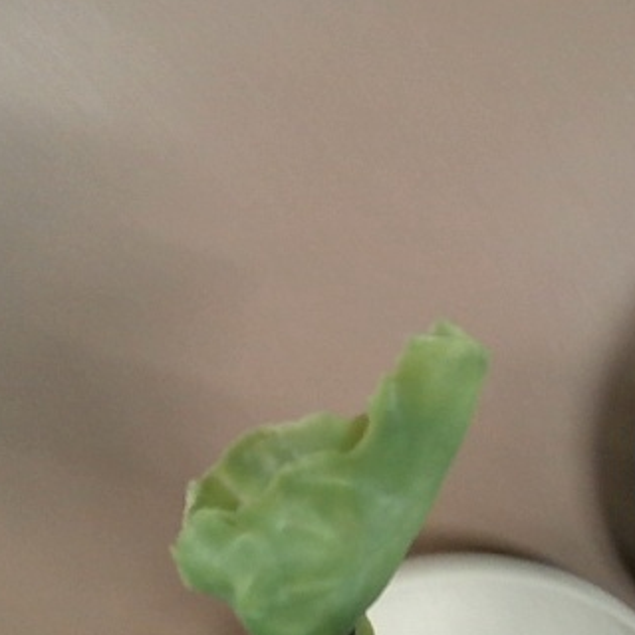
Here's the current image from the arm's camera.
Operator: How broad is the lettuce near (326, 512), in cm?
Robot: 3.6
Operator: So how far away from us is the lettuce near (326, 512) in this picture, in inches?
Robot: 5.7
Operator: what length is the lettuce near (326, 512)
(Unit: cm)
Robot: 6.9
